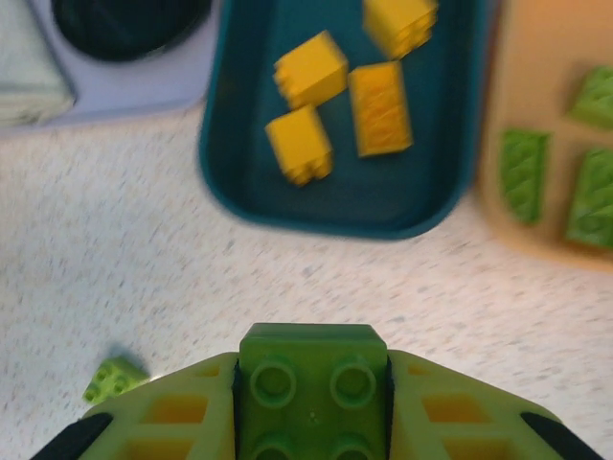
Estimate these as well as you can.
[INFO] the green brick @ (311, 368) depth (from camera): 3.1 inches
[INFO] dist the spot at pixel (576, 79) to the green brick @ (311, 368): 11.9 inches
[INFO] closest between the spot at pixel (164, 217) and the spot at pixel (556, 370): the spot at pixel (556, 370)
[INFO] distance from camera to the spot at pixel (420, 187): 10.6 inches
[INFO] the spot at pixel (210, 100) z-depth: 9.3 inches
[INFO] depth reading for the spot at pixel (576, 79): 10.4 inches
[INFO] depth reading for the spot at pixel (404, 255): 10.5 inches
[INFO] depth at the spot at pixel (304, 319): 10.7 inches
